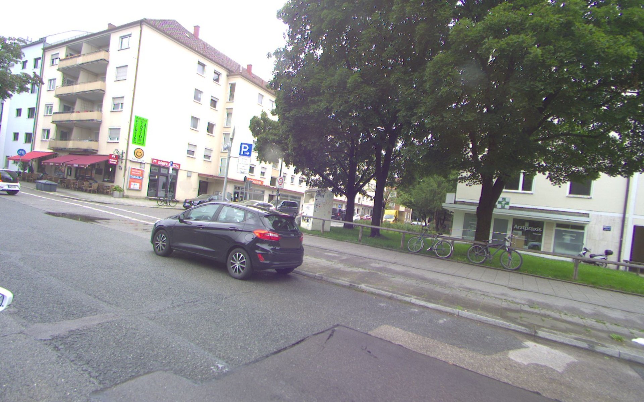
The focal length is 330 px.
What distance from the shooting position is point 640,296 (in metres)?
9.52

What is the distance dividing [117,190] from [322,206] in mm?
20557

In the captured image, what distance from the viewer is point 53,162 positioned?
30.7m

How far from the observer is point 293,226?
739cm

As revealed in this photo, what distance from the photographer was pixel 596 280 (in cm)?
1043

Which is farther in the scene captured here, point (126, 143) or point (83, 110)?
point (83, 110)

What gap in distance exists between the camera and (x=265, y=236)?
650 centimetres

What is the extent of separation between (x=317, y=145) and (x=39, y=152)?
37.6 metres

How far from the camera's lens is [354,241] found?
14323mm

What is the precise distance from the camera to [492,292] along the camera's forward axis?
7978 millimetres

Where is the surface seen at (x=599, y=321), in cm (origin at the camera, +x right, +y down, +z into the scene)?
(550, 214, 659)

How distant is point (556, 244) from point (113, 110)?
3813 centimetres

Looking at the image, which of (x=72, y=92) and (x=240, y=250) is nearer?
(x=240, y=250)

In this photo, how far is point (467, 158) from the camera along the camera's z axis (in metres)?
12.1

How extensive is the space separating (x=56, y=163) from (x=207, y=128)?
1377 cm

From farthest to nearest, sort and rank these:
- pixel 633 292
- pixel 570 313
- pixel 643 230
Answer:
pixel 643 230 > pixel 633 292 > pixel 570 313

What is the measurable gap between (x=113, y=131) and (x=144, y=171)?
464 cm

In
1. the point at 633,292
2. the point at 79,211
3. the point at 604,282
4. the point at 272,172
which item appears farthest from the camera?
the point at 272,172

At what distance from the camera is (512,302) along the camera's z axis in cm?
733

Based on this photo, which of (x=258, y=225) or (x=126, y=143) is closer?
(x=258, y=225)

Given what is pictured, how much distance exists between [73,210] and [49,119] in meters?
30.2

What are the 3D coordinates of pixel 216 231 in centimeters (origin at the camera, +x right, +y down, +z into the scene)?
(-224, 44, 690)

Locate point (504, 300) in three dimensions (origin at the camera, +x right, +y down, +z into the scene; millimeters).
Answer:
(4065, 1966, 7443)
